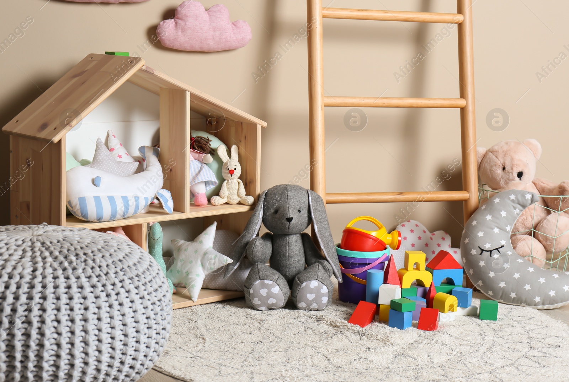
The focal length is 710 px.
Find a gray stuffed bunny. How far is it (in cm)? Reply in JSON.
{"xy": [287, 251], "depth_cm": 185.7}
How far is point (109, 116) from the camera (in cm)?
194.8
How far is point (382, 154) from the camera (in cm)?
221.7
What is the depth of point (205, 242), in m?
1.87
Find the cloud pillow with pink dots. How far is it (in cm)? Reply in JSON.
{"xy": [423, 242], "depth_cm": 218.1}
